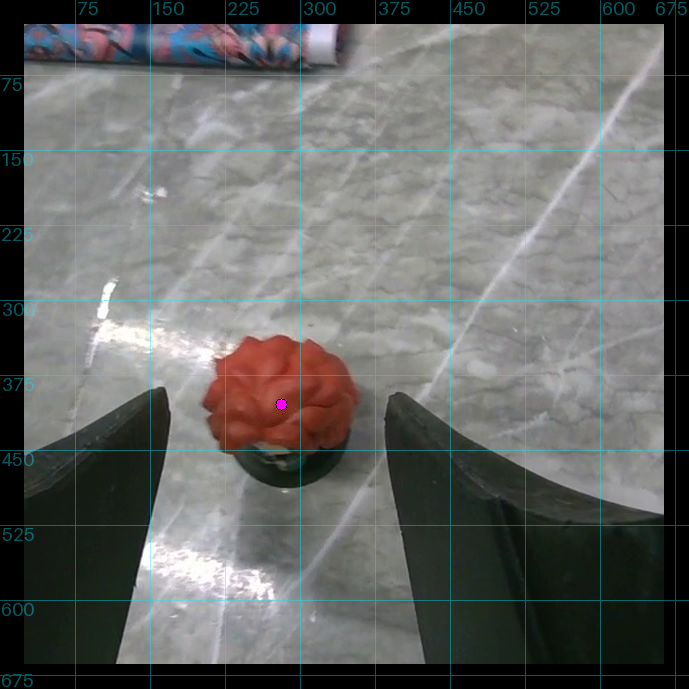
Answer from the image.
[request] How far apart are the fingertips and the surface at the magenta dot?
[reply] around 0.3 inches
